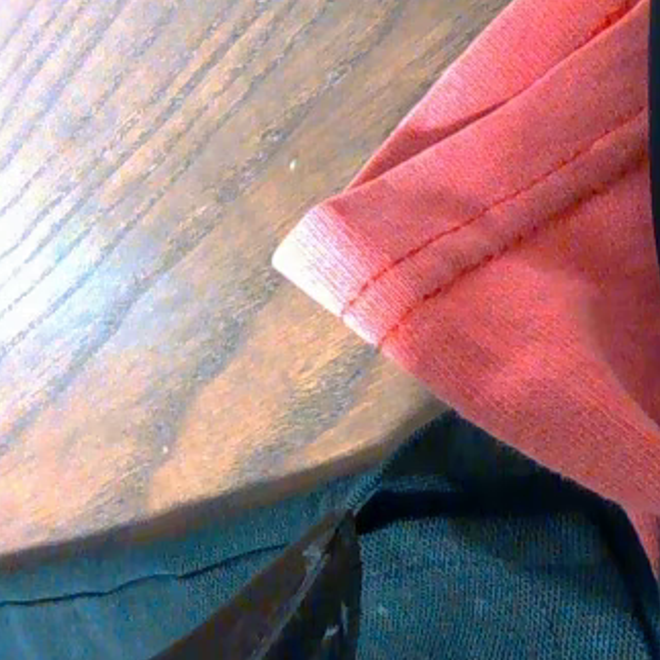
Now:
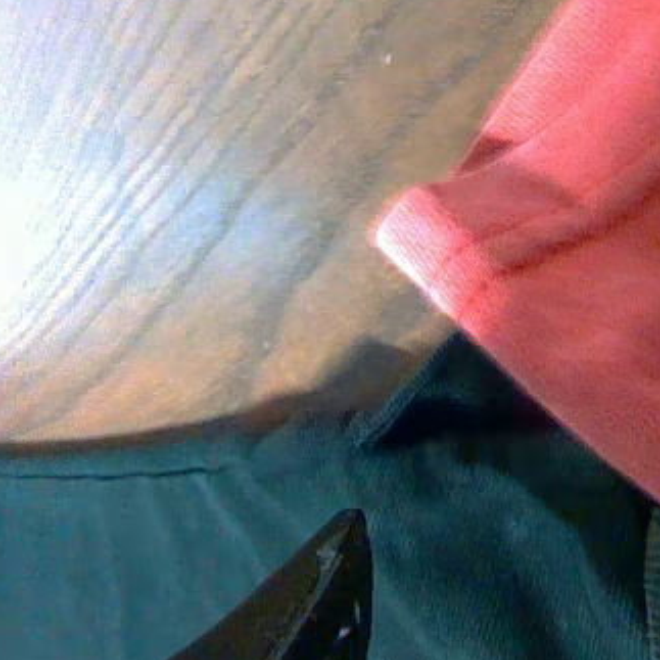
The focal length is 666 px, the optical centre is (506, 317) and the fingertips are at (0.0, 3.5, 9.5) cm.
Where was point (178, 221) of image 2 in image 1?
[52, 321]
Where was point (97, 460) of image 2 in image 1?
out of view
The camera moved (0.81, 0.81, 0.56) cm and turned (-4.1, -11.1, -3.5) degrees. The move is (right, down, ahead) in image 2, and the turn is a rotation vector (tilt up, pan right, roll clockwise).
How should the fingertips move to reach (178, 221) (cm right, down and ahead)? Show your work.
Same point in image 1: (52, 321)
Lens distortion: small
With the camera's turn undone = (52, 321) rotated by (4.1, 11.1, 3.5) degrees = (222, 254)
Disparity in x = 222 - 178 = 44 px
Pixels from centre = 222 - 506 = -284 px
Depth = (focal length × move right - pixels from centre × move ahead) / disparity = (666 × 0.81 - (-284) × 0.56) / 44 = (539.46 - (-159.04)) / 44 = 698.5 / 44 = 15.9 cm
Right of the camera = (x - centre x) × depth / focal length = (178 - 506) × 15.9 / 666 = -7.8 cm
Down from the camera = (y - centre y) × depth / focal length = (221 - 317) × 15.9 / 666 = -2.3 cm
Offset = (right, down, depth) - fingertips = (-7.8, -2.3, 15.9) - (0.0, 3.5, 9.5) = (-7.8, -5.8, 6.4) cm
Is that point where the fingertips would close? no
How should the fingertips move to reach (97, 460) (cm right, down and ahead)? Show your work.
Same point in image 1: out of view, so can't triangulate
Depth by eye ≈ 21.2 cm
Right of the camera ≈ -13.2 cm
Down from the camera ≈ 4.6 cm
Offset = (right, down, depth) - fingertips = (-13.2, 4.6, 21.2) - (0.0, 3.5, 9.5) = (-13.2, 1.1, 11.7) cm
Is that point where the fingertips would close? no
